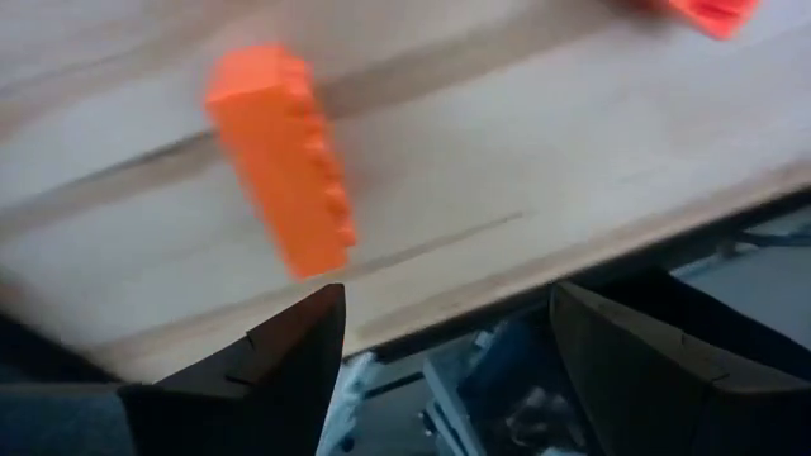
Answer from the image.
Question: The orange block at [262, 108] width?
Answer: About 0.9 inches.

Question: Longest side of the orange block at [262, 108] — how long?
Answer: About 2.7 inches.

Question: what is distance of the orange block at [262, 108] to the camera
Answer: About 3.7 inches.

